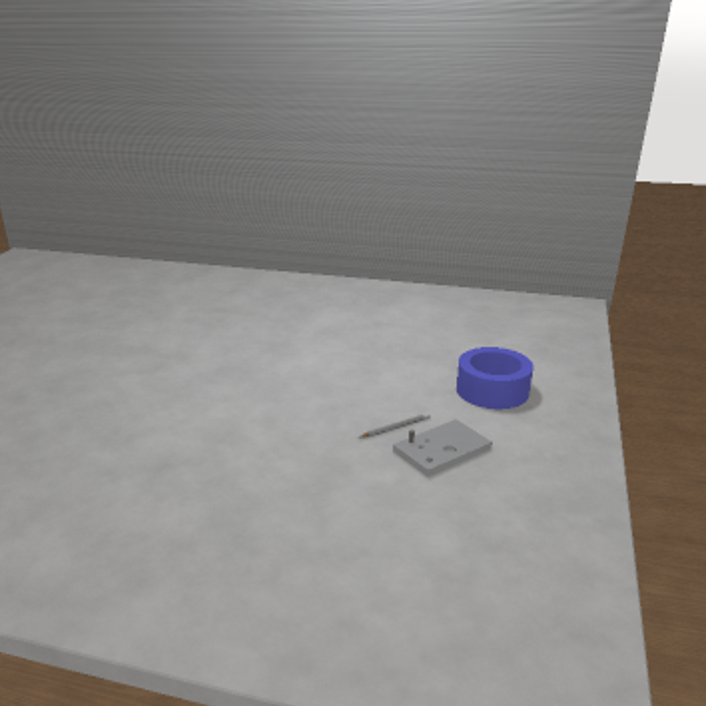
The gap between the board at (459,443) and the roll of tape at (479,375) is 67mm.
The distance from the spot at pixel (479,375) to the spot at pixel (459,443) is 135mm.
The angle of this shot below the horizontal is 27 deg.
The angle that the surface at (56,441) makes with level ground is 0 deg.
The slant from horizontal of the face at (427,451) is 1 deg.
